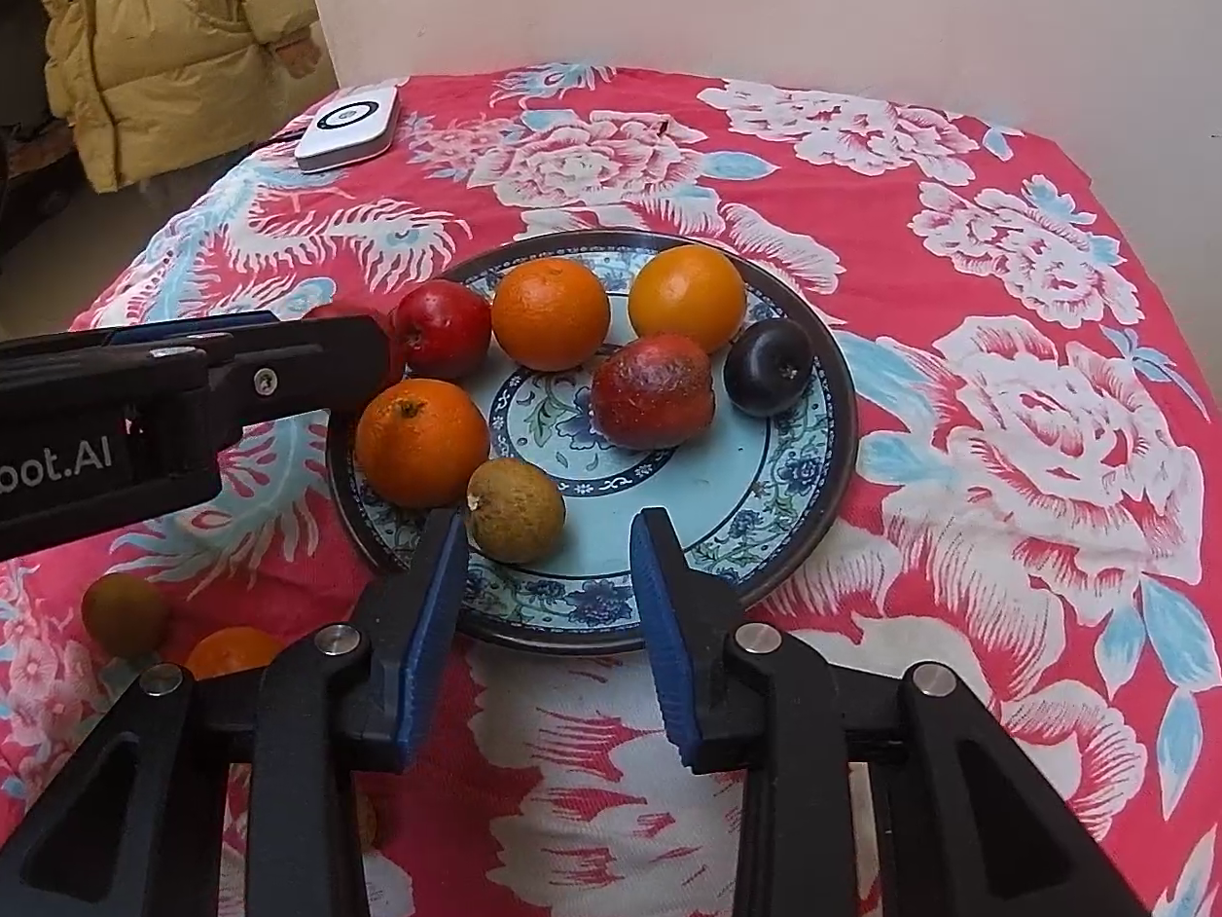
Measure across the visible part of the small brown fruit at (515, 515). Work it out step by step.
Actual size ≈ 2.5 cm
Edge pixels: (515, 458), (515, 566)
Size in the image = 566 − 458 = 108 px
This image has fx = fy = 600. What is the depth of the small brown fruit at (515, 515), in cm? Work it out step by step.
Distance from the camera = focal length × actual size ÷ size in the image = 600 × 2.5 ÷ 108 = 13.9 cm
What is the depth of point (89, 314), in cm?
25.5
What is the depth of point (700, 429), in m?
0.147
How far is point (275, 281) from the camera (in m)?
0.249
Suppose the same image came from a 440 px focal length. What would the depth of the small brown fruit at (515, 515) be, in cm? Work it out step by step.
Distance from the camera = focal length × actual size ÷ size in the image = 440 × 2.5 ÷ 108 = 10.2 cm
